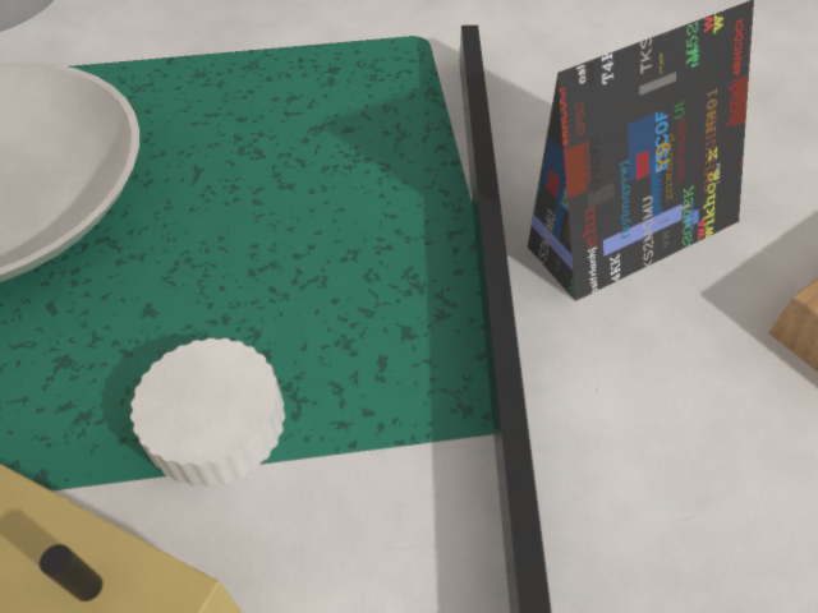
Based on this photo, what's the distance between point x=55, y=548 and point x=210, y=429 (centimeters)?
about 6.5 centimetres
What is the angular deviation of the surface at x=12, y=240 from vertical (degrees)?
about 90 degrees
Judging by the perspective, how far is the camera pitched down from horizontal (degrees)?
about 53 degrees
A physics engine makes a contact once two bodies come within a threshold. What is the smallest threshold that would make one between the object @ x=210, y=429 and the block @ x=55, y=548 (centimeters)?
about 2.5 centimetres
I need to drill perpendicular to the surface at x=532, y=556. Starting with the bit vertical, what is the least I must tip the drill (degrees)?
about 0 degrees
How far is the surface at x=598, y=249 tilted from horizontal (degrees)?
about 69 degrees
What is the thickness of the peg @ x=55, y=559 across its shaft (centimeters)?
about 0.7 centimetres
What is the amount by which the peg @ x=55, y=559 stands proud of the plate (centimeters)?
about 2.0 centimetres
